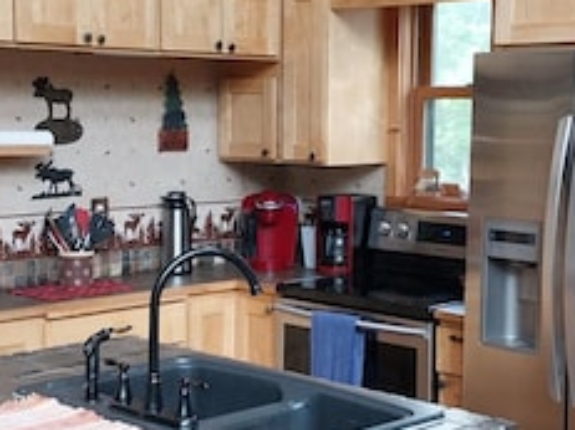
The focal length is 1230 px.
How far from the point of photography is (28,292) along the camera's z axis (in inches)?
166

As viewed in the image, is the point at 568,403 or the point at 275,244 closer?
the point at 568,403

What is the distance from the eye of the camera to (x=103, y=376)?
2.59 m

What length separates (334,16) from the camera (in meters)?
4.54

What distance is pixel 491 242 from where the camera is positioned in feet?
11.6

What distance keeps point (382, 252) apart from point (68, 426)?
248 cm

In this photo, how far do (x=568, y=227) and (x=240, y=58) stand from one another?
174 cm

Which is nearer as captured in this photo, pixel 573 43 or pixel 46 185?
pixel 573 43

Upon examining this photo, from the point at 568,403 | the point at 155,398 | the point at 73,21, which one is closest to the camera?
the point at 155,398

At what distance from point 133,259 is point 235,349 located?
22.0 inches

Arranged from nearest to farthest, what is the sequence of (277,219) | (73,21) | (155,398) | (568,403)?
(155,398)
(568,403)
(73,21)
(277,219)

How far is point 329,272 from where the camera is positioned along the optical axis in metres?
4.68

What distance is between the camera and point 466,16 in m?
4.58

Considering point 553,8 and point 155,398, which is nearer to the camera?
point 155,398

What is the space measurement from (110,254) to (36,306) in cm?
72

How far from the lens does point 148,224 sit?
481 cm

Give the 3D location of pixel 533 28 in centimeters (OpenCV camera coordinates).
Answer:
(72, -54, 357)

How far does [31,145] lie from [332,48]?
3.84 feet

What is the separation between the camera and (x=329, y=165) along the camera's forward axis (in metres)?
4.62

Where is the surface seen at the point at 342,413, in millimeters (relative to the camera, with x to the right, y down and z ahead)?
(107, 388, 2394)

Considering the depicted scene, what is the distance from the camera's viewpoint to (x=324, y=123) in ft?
15.0

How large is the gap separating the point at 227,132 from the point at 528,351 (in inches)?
75.3

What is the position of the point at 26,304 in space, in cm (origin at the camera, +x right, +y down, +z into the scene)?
(-85, 29, 398)
